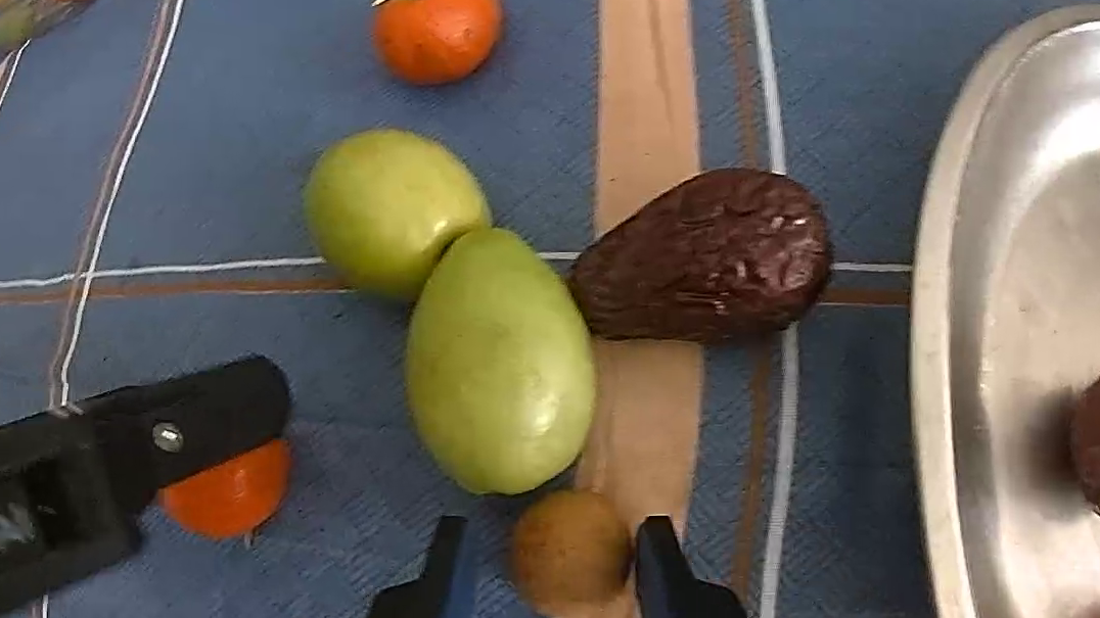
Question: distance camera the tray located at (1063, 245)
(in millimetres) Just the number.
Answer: 124

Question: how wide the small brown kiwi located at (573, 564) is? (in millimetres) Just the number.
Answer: 27

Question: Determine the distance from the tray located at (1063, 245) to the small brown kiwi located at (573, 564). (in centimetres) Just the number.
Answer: 15.1

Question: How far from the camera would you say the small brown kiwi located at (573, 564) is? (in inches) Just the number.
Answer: 4.7

